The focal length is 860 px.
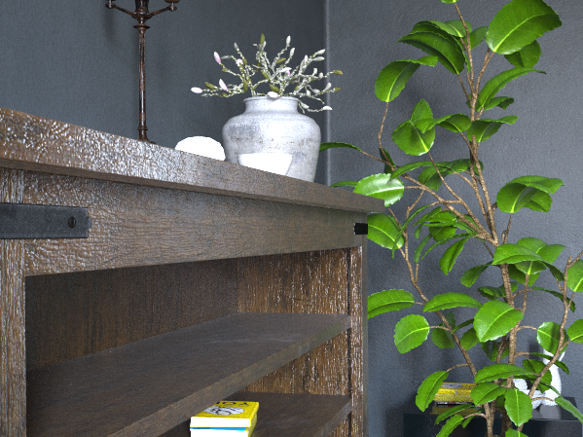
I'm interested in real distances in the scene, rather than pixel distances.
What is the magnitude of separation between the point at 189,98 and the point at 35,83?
2.47ft

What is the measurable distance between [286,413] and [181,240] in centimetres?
119

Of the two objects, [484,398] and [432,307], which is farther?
[432,307]

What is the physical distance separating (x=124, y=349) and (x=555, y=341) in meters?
1.51

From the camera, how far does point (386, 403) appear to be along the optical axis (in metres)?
3.80

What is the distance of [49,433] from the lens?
0.99 metres

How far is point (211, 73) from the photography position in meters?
2.47

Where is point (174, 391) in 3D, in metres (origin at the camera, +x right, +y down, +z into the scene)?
(-0.17, 0.25, 1.25)

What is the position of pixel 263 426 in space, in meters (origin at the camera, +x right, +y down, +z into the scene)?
(-0.07, 0.50, 2.05)

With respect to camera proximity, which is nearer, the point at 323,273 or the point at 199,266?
the point at 199,266

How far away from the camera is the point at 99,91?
181cm

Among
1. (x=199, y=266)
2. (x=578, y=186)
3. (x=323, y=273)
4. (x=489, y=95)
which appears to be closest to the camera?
(x=199, y=266)

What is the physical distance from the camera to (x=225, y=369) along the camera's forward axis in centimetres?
145

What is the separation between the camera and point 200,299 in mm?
2230

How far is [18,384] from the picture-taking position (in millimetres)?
749

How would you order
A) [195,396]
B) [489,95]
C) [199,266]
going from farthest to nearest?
[489,95]
[199,266]
[195,396]

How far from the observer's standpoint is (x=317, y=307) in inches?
96.9

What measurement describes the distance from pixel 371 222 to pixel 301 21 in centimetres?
96

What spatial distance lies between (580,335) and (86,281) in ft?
5.02

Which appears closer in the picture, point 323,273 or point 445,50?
point 323,273

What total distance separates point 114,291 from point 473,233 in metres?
1.25

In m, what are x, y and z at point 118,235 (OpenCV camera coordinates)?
(-0.19, 0.02, 0.94)

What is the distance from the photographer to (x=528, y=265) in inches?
103
